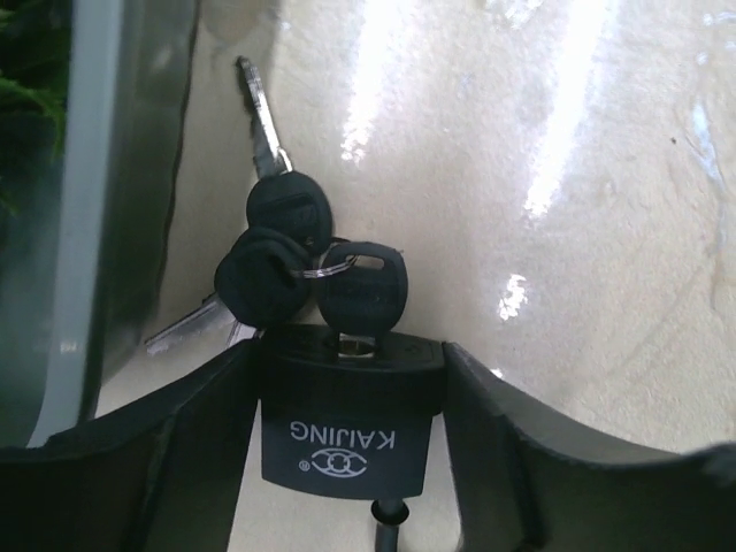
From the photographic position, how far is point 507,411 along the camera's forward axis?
89 millimetres

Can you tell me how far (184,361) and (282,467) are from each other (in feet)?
0.185

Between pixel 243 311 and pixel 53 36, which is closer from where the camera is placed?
pixel 53 36

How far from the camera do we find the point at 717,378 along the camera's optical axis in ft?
0.484

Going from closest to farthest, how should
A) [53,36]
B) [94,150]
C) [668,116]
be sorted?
[94,150]
[53,36]
[668,116]

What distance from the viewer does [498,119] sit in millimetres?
135

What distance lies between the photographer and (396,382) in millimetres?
122

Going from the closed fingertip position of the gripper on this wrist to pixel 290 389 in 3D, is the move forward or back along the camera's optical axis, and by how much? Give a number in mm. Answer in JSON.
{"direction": "back", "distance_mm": 22}

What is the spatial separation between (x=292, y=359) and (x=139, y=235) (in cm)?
5.3

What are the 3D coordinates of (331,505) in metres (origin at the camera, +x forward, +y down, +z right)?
(0.169, 0.085, -0.017)

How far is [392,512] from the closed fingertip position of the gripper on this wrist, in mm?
56

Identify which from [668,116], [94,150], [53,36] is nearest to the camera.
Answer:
[94,150]

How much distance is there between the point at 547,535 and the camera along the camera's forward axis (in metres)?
0.062

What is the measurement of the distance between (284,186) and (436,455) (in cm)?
10.7

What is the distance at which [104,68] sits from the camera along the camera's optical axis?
80 mm

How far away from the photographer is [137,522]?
71mm

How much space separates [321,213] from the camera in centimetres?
14.0

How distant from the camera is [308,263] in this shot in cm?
13.7

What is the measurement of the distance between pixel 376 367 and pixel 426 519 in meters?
0.081

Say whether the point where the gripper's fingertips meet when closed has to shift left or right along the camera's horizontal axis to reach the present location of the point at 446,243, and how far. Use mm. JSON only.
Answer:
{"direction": "right", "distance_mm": 31}

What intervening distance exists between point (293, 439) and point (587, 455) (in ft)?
0.287

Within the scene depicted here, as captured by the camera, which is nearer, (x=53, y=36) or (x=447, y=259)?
(x=53, y=36)

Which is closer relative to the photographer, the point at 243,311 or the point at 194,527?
the point at 194,527

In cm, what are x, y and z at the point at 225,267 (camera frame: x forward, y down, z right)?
(13.6, -0.4, -4.5)

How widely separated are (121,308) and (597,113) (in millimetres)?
149

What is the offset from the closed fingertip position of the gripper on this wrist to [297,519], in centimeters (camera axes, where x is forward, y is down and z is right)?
(2.3, 6.8, -2.2)

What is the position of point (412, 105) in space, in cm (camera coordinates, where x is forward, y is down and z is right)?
(13.6, -5.3, 1.1)
